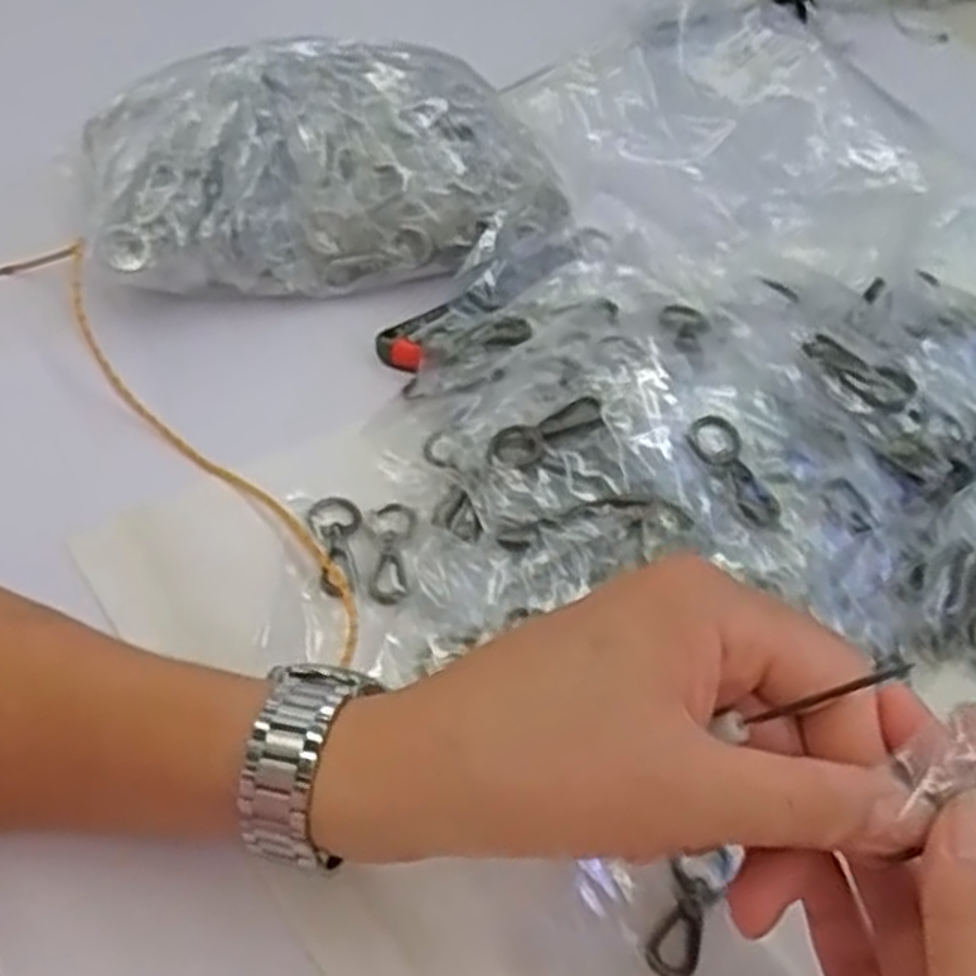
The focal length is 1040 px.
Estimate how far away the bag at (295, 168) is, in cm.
53.0
